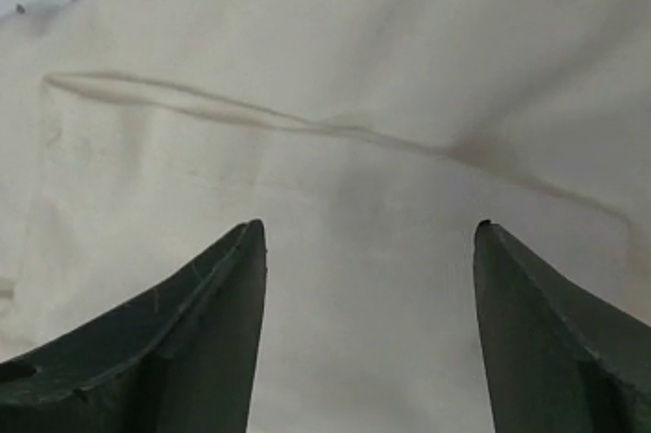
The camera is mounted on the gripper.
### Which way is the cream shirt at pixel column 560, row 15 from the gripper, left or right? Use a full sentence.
To reach the cream shirt at pixel column 560, row 15, the hand has to go right.

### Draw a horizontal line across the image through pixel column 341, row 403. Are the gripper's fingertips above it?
Yes.

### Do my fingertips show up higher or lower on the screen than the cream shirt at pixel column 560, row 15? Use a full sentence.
In the shot, the fingertips appear lower than the cream shirt at pixel column 560, row 15.

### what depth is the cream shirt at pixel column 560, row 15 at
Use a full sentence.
The camera depth at the cream shirt at pixel column 560, row 15 is 18.9 cm.

